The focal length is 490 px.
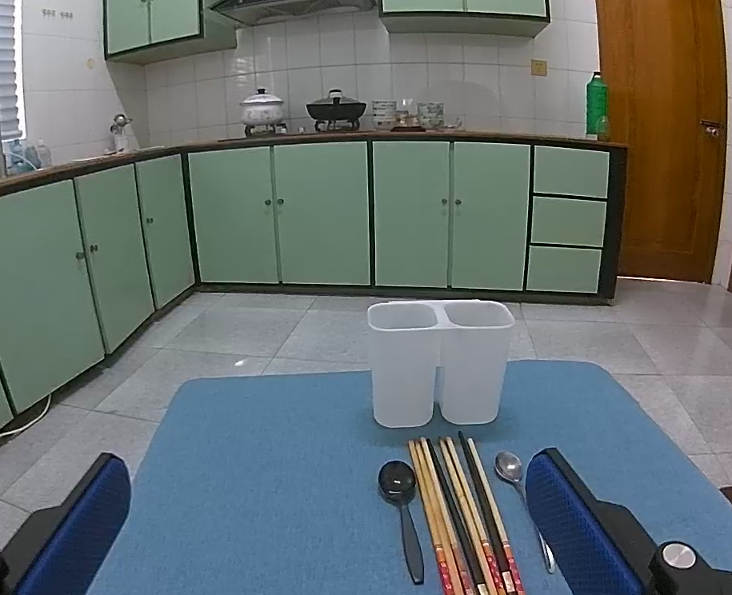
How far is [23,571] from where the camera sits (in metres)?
0.057

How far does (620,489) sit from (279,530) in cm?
32.2

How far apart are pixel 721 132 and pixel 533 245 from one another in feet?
5.127

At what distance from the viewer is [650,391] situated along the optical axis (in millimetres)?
1482

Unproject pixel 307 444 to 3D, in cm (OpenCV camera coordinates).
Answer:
(-6.0, 15.3, 49.4)

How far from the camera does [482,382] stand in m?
0.502

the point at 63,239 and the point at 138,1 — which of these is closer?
the point at 63,239

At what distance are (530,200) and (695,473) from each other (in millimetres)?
1839

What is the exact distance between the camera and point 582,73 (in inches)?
90.82

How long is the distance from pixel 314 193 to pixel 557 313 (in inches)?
49.14

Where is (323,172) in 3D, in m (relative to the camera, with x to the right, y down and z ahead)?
(-0.189, -0.575, 2.199)

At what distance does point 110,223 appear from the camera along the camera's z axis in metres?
1.688

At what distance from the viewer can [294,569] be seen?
338 mm

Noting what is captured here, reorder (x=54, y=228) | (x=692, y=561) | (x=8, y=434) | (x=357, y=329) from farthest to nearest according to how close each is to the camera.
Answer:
(x=357, y=329) → (x=54, y=228) → (x=8, y=434) → (x=692, y=561)

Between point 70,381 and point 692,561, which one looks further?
point 70,381

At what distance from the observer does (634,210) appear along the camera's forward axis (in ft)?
8.234

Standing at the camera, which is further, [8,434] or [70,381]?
[70,381]

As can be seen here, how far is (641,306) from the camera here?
7.232 feet

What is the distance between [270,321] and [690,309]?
2.107 m

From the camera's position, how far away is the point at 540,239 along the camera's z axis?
7.053 feet

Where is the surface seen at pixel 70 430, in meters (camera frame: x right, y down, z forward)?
(-0.920, 0.415, 1.293)

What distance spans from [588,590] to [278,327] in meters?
2.031

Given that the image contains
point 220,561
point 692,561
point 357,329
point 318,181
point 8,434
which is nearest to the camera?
point 692,561
